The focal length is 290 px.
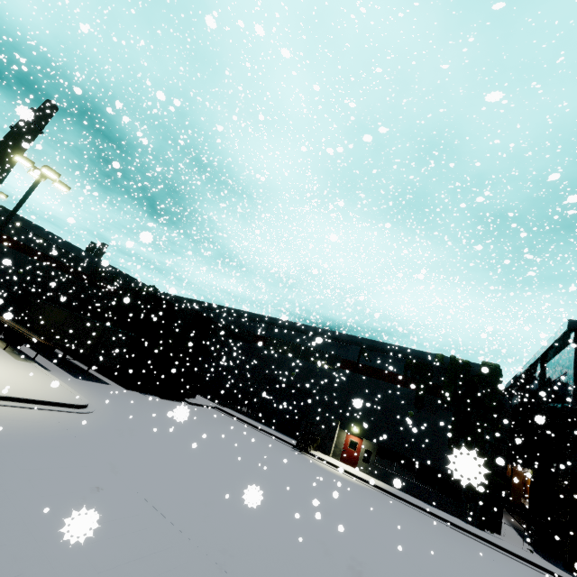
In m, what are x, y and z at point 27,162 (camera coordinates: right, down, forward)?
(-12.96, -6.25, 14.33)

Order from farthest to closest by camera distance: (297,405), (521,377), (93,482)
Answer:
(521,377) → (297,405) → (93,482)

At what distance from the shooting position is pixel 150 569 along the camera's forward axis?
5.95 m

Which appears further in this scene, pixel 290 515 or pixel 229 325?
pixel 229 325

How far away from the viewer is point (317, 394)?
2778cm

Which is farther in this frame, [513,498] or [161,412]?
[513,498]

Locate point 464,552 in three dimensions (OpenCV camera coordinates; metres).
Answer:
(8.75, 13.10, 14.33)

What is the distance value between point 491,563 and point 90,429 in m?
19.9

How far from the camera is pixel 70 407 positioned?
13461 millimetres

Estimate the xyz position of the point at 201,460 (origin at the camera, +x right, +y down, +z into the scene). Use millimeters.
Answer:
(-4022, 7939, 13336)

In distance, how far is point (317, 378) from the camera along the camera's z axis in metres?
28.5

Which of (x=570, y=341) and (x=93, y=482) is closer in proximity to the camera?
(x=93, y=482)

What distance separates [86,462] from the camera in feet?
30.5

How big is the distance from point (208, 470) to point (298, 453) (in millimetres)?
12318

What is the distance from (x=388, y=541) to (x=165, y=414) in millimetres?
14603

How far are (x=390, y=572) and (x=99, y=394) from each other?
1774 centimetres

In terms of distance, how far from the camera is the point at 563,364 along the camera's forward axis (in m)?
24.5

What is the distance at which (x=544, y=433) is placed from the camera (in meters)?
26.6

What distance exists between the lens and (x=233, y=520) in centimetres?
909

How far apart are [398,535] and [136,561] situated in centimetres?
1234

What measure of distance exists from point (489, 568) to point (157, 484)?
51.0 ft

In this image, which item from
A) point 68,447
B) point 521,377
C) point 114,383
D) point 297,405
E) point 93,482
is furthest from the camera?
point 521,377

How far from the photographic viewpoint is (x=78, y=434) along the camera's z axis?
11.2 meters
